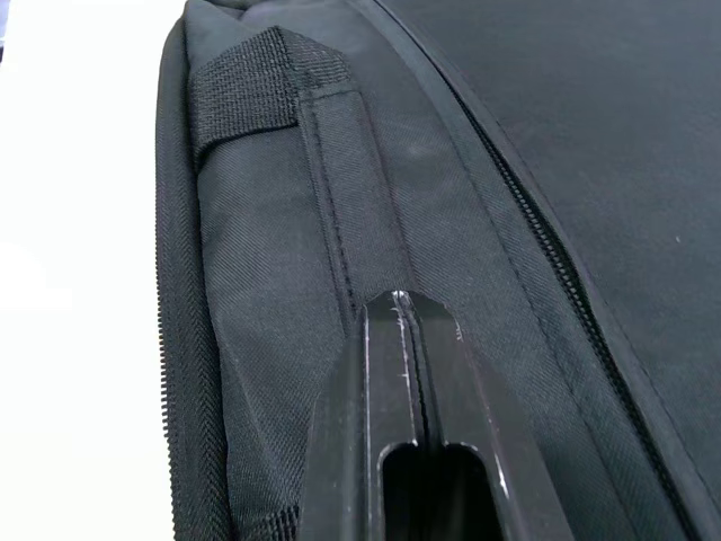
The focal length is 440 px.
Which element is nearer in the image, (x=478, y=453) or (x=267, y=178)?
(x=478, y=453)

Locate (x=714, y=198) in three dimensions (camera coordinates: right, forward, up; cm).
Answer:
(9.9, 12.1, 1.9)

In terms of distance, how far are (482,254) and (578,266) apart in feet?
0.073

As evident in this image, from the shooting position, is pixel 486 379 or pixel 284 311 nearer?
pixel 486 379

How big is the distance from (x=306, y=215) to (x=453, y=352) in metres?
0.063

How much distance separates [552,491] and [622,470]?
3.8 cm

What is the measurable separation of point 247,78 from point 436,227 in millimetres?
84

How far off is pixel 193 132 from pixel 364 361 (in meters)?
0.109

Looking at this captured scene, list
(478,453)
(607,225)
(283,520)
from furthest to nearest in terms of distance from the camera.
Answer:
(607,225) > (283,520) > (478,453)

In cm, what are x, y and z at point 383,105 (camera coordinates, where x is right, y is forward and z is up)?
(0.7, 13.8, 5.1)

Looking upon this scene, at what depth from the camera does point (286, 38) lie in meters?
0.151

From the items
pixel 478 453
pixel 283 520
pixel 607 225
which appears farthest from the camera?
pixel 607 225

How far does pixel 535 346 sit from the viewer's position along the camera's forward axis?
0.310 ft

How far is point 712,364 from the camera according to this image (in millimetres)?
95

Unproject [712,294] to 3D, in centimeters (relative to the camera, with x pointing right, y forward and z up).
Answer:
(8.5, 10.5, -0.6)

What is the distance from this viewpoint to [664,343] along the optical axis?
100 millimetres

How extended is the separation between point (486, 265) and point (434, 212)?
0.067 feet

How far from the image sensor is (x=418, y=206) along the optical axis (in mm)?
118

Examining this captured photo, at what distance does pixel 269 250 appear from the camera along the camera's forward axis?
4.47 inches

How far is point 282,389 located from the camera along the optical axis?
9.5cm

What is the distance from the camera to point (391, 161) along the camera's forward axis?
12.6 cm

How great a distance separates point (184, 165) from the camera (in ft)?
0.439

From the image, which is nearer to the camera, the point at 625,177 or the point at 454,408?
the point at 454,408
